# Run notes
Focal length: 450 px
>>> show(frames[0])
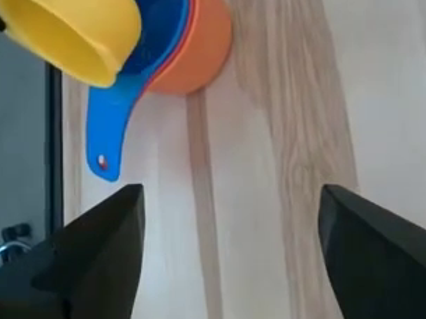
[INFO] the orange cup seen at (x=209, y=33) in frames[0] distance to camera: 0.263 m
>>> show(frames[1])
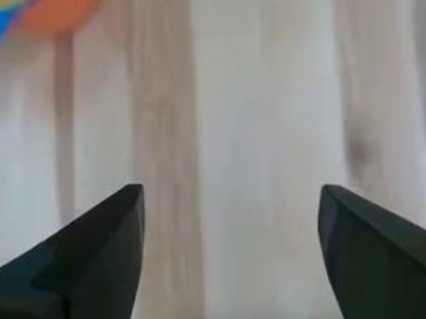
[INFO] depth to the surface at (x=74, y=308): 0.062 m
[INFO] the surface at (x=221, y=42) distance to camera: 0.288 m
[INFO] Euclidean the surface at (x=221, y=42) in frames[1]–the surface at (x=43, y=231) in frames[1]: 0.177 m
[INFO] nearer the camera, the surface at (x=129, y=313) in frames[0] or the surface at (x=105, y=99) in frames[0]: the surface at (x=129, y=313) in frames[0]
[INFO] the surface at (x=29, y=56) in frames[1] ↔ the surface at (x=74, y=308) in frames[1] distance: 0.306 m
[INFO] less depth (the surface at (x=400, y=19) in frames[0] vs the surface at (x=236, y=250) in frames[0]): the surface at (x=400, y=19) in frames[0]
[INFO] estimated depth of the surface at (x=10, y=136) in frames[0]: 1.567 m
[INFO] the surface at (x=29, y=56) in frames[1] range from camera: 0.327 m
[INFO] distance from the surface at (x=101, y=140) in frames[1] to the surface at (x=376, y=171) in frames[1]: 0.175 m
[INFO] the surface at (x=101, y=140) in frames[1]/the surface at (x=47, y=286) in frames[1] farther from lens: the surface at (x=101, y=140) in frames[1]
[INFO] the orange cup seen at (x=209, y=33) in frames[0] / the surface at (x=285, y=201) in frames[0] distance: 0.107 m
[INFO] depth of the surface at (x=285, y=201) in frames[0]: 0.264 m
